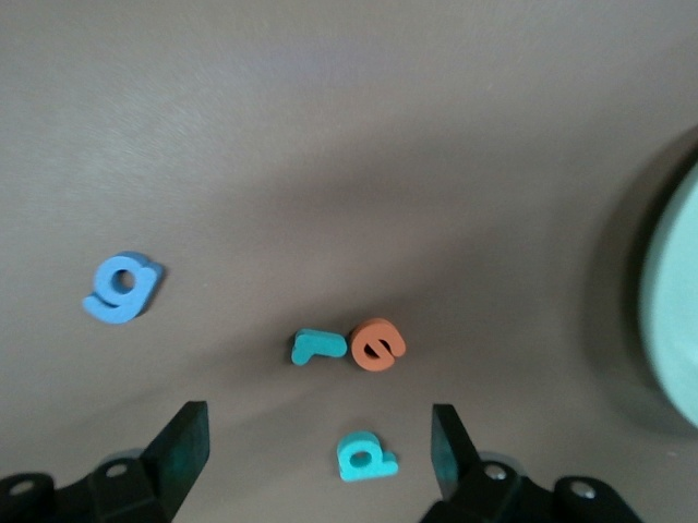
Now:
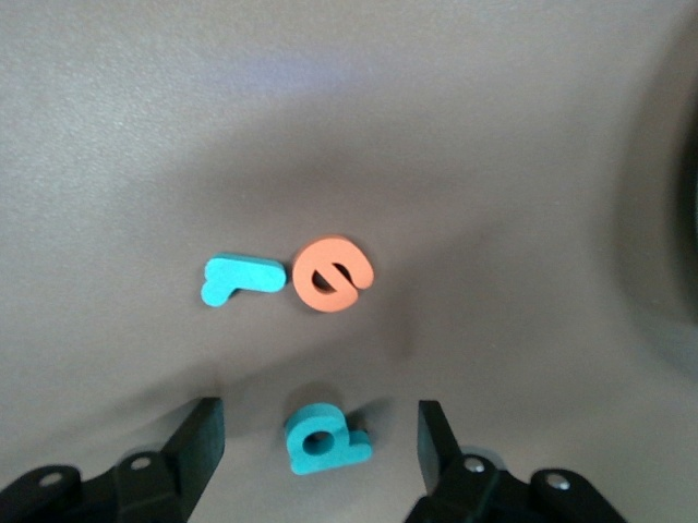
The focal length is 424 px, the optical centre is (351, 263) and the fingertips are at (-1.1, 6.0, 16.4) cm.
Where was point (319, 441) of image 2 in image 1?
[361, 458]
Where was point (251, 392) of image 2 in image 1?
[318, 423]
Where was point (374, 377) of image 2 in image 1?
[402, 415]
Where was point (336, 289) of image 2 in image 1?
[380, 356]
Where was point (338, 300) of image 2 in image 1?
[381, 363]
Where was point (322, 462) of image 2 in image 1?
[362, 473]
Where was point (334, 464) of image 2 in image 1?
[370, 475]
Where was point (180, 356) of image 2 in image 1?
[273, 397]
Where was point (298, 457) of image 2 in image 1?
[346, 468]
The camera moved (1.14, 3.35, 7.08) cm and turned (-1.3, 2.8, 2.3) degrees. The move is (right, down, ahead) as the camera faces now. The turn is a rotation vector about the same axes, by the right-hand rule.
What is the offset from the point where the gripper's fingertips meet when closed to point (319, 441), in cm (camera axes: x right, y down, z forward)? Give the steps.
Same point in image 1: (361, 458)
Lens distortion: small
Corrected for the turn = (361, 458) rotated by (1.3, -2.8, -2.3) degrees = (348, 446)
Parallax in x = 348 - 319 = 29 px
Pixels from centre = 348 - 351 = -3 px
Depth = (focal length * move right - pixels from centre * move ahead) / parallax = (424 * 1.14 - (-3) * 7.08) / 29 = (483.36 - (-21.24)) / 29 = 504.6 / 29 = 17.4 cm
Right of the camera = (x - centre x) * depth / focal length = (319 - 351) * 17.4 / 424 = -1.3 cm
Down from the camera = (y - centre y) * depth / focal length = (441 - 263) * 17.4 / 424 = 7.3 cm
Offset = (right, down, depth) - fingertips = (-1.3, 7.3, 17.4) - (-1.1, 6.0, 16.4) = (-0.2, 1.3, 1.0) cm
Would the fingertips close on that exact spot? maybe
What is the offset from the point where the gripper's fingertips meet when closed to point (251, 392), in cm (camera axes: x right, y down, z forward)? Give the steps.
Same point in image 1: (318, 423)
Lens distortion: small
Corrected for the turn = (318, 423) rotated by (1.3, -2.8, -2.3) degrees = (304, 414)
Parallax in x = 304 - 251 = 53 px
Pixels from centre = 304 - 351 = -47 px
Depth = (focal length * move right - pixels from centre * move ahead) / parallax = (424 * 1.14 - (-47) * 7.08) / 53 = (483.36 - (-332.76)) / 53 = 816.12 / 53 = 15.4 cm
Right of the camera = (x - centre x) * depth / focal length = (251 - 351) * 15.4 / 424 = -3.6 cm
Down from the camera = (y - centre y) * depth / focal length = (392 - 263) * 15.4 / 424 = 4.7 cm
Offset = (right, down, depth) - fingertips = (-3.6, 4.7, 15.4) - (-1.1, 6.0, 16.4) = (-2.5, -1.3, -1.0) cm
Would the fingertips close on that exact spot? maybe
